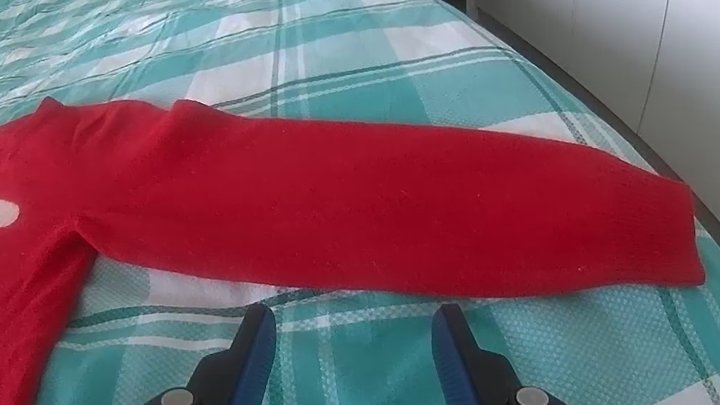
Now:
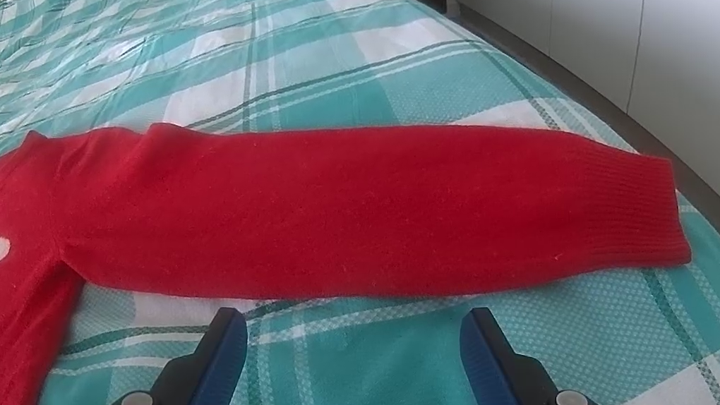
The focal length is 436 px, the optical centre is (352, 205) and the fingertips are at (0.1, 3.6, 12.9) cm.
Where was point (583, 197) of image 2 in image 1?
[608, 214]
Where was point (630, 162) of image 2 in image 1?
[653, 184]
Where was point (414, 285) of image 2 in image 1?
[442, 285]
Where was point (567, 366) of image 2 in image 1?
[585, 375]
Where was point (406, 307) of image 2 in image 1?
[431, 306]
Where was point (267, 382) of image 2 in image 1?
[290, 371]
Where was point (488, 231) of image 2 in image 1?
[516, 238]
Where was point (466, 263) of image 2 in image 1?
[493, 267]
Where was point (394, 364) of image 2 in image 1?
[420, 361]
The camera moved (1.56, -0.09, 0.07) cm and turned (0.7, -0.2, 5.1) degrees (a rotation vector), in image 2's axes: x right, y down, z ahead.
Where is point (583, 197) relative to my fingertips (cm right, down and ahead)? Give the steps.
In image 1: (608, 214)
Lens distortion: too large to triangulate
Depth by eye: about 17.5 cm
Right of the camera: about 10.3 cm
Down from the camera: about -0.3 cm
Offset = (right, down, depth) - fingertips = (10.3, -0.3, 17.5) - (0.1, 3.6, 12.9) = (10.2, -3.9, 4.6) cm
Between the fingers? no
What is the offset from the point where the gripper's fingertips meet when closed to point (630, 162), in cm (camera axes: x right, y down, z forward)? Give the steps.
In image 1: (653, 184)
Lens distortion: too large to triangulate
Depth by eye: about 17.8 cm
Right of the camera: about 13.4 cm
Down from the camera: about -2.0 cm
Offset = (right, down, depth) - fingertips = (13.4, -2.0, 17.8) - (0.1, 3.6, 12.9) = (13.3, -5.6, 4.9) cm
Between the fingers? no
